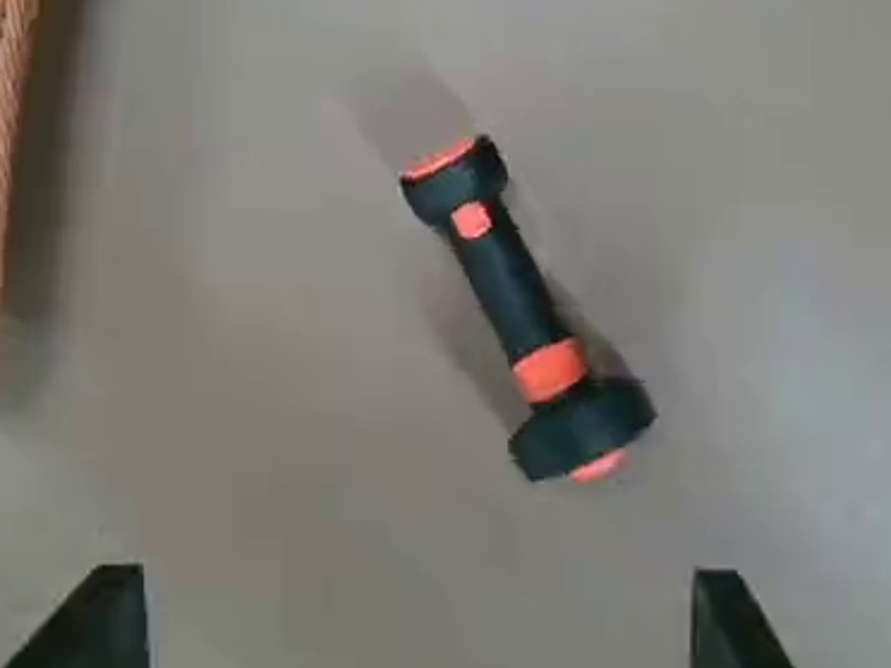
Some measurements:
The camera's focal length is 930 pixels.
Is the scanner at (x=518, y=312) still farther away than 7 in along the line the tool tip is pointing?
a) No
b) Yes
b) Yes
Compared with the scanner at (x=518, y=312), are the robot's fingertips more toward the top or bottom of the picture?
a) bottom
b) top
a) bottom
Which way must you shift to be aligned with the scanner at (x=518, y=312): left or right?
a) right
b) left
a) right
